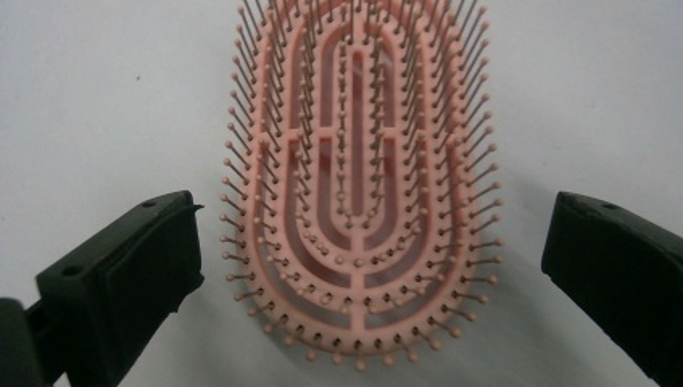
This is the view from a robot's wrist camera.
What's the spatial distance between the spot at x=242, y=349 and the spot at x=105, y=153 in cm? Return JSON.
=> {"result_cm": 7.9}
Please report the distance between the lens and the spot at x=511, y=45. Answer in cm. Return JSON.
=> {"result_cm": 12.4}
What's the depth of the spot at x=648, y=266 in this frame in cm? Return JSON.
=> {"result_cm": 6.0}
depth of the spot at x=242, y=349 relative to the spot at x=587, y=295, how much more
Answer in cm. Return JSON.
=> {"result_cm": 3.3}
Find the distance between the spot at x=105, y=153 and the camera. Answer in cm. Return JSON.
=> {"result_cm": 11.8}
